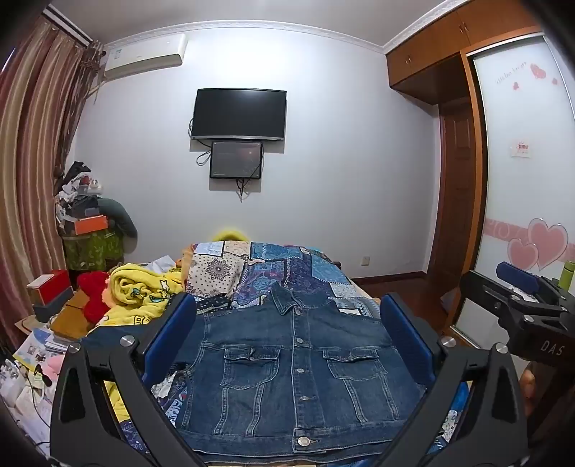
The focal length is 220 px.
Measured from the camera, the farther of the surface at (179,312) and the surface at (470,226) is the surface at (470,226).
The scene depth at the surface at (318,204) is 188 centimeters.
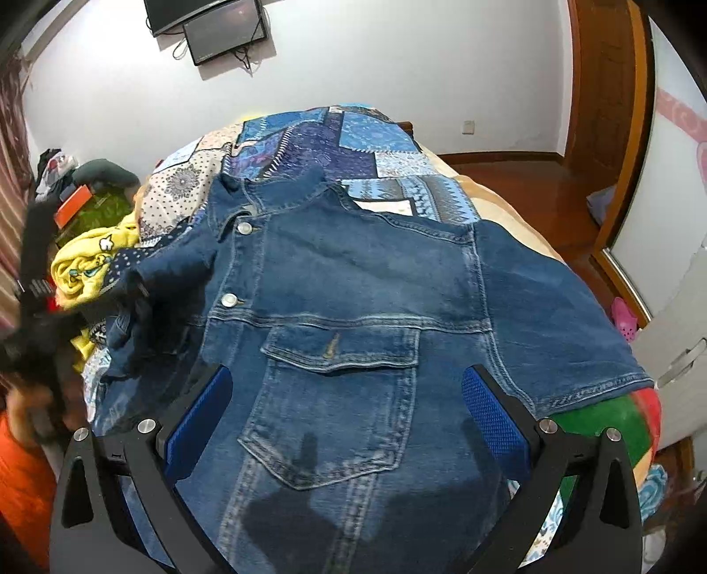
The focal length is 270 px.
Measured from the camera, the farther of the surface at (180,102) and the surface at (126,364) is the surface at (180,102).
The scene depth at the surface at (543,217) is 113 centimeters.
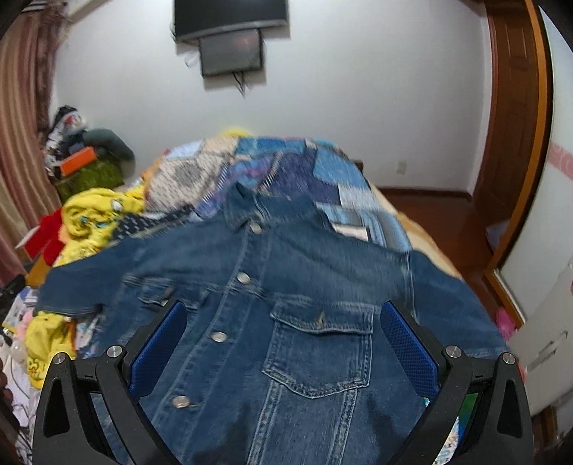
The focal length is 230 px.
Measured from the camera, the farther of the surface at (448,84) and the surface at (347,190) is the surface at (448,84).
The scene depth at the surface at (454,198) is 182 centimeters.
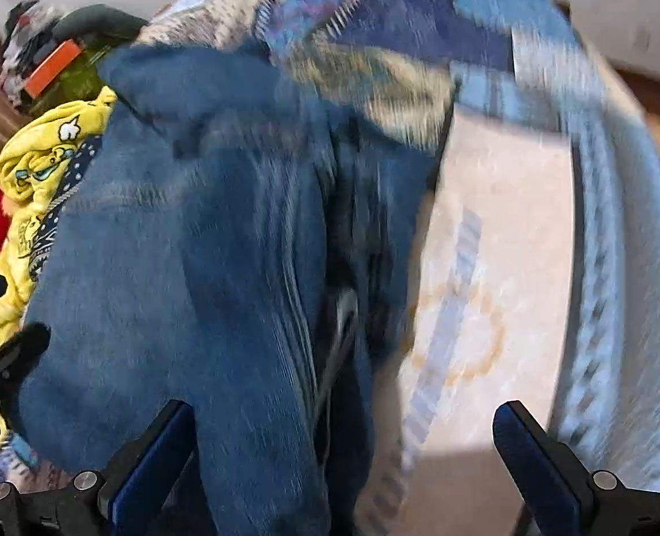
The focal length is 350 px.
Measured from the camera, the farther of the surface at (606,269) and the surface at (362,69) is the surface at (362,69).
The scene depth at the surface at (449,450) is 13 centimeters.
